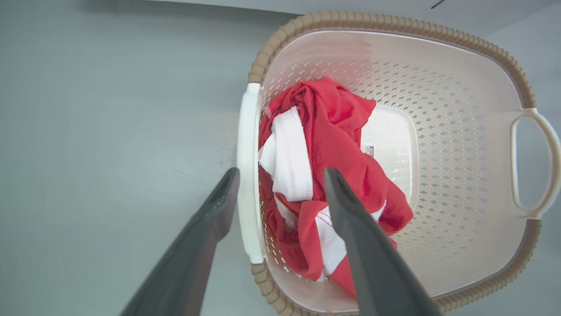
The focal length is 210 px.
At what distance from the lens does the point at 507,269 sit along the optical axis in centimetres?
19.6

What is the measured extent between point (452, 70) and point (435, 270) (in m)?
0.214

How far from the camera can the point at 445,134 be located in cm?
26.9

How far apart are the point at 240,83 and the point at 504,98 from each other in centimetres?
29.3

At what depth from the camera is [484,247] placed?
22.2 centimetres

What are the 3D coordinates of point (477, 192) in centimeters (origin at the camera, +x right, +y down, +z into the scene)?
(23.2, 3.0, 24.3)

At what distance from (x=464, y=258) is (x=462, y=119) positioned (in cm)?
16.1

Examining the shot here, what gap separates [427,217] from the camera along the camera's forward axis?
0.937 ft

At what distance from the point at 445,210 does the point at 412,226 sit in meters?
0.047

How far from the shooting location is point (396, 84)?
24.7 centimetres

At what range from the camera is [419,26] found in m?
0.162

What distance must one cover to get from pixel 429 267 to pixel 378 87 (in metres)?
0.214

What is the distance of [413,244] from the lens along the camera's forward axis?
27.1cm

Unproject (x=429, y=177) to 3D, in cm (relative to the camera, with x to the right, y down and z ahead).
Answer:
(20.6, 1.4, 29.1)

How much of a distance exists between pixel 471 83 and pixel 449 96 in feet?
0.087

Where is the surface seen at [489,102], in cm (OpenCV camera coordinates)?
(22.5, -7.0, 22.0)

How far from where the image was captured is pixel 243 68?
28.0cm

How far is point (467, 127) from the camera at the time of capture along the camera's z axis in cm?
24.6
